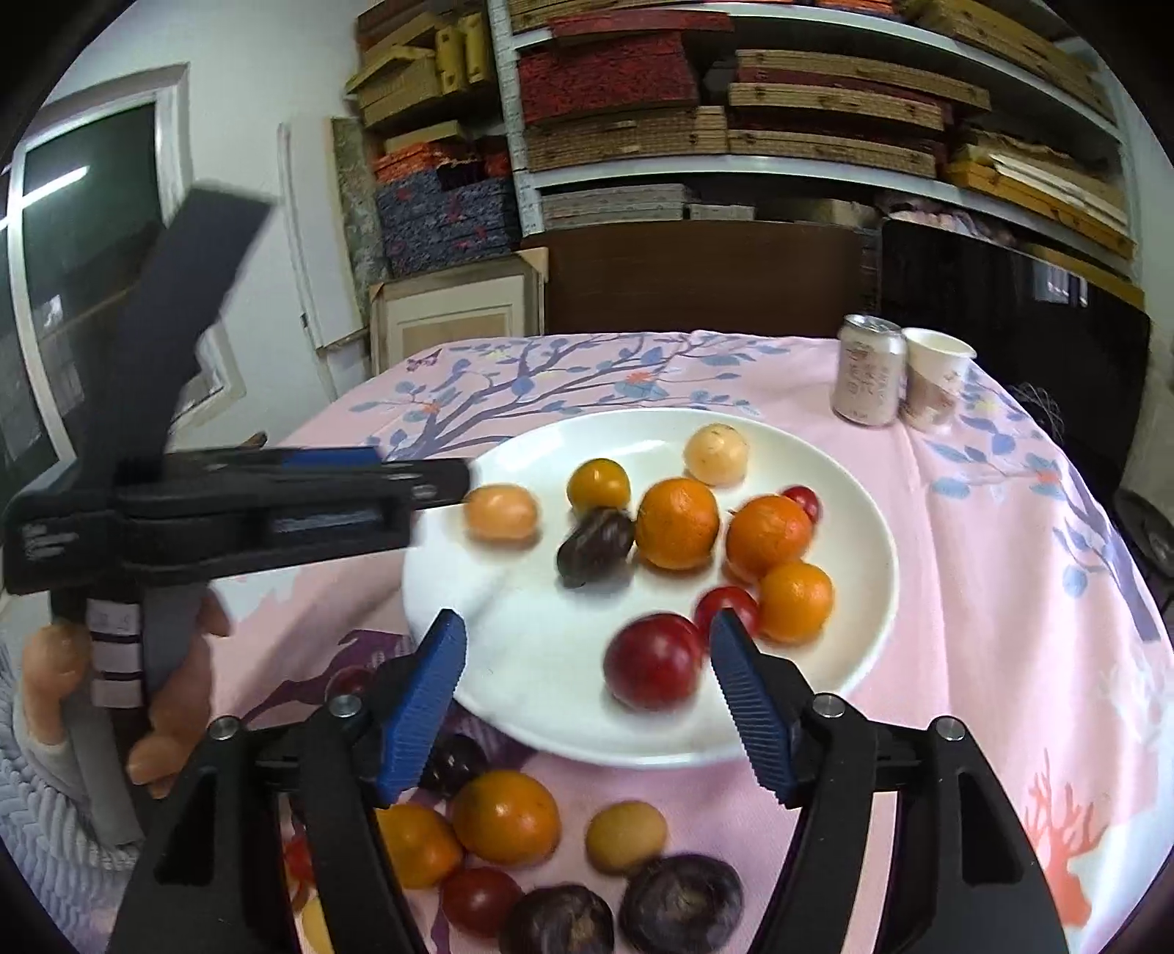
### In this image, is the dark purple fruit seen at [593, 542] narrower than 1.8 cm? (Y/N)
N

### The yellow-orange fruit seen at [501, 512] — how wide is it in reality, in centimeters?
around 4.2 cm

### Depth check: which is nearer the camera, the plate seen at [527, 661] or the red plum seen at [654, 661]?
the red plum

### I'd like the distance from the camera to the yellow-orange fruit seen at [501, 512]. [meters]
around 0.244 m

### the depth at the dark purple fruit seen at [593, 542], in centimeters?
around 22.0 cm

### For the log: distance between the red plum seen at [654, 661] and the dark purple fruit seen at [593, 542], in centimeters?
around 7.9 cm

